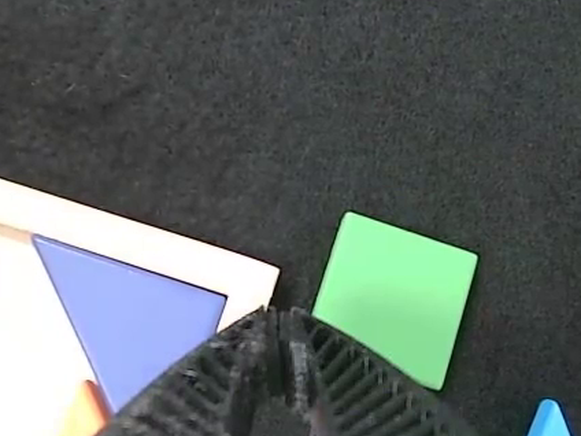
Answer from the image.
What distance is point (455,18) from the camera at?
approx. 175 millimetres
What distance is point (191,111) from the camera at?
approx. 166 millimetres
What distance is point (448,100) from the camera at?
approx. 170 millimetres
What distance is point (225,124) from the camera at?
approx. 166 millimetres
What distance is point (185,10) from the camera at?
approx. 171 millimetres
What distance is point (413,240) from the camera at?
approx. 154 millimetres
